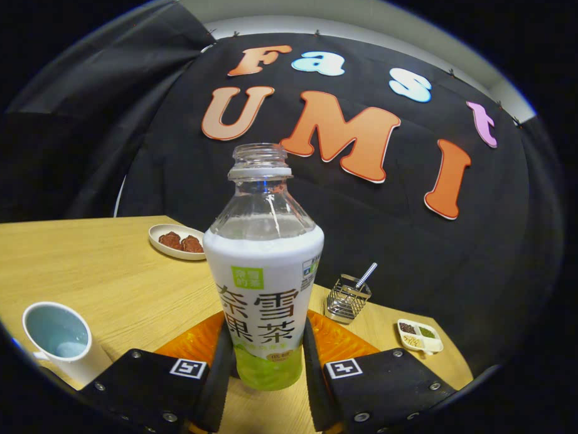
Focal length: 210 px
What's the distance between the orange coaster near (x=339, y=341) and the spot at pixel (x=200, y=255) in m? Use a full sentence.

The Euclidean distance from the orange coaster near (x=339, y=341) to the spot at pixel (x=200, y=255) measures 0.418 meters.

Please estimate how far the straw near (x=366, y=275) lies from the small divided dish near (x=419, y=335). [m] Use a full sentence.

The 3D distance between the straw near (x=366, y=275) and the small divided dish near (x=419, y=335) comes to 0.241 meters.

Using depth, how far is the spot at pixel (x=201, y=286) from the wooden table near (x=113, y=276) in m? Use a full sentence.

The wooden table near (x=113, y=276) lies at a distance from the spot at pixel (x=201, y=286) of about 0.173 meters.

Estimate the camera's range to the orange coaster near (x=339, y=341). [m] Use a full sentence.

The camera is separated from the orange coaster near (x=339, y=341) by 0.092 meters.

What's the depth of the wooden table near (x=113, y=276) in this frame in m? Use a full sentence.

The wooden table near (x=113, y=276) appears at a camera distance of 0.245 meters.

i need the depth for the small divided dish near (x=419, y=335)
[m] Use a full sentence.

The small divided dish near (x=419, y=335) is at a depth of 0.340 meters.

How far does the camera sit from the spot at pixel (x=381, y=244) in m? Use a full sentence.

The image puts the spot at pixel (x=381, y=244) at a depth of 0.544 meters.

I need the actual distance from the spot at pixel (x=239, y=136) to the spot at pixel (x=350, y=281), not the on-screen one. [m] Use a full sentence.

From the spot at pixel (x=239, y=136) to the spot at pixel (x=350, y=281) it is 0.620 meters.

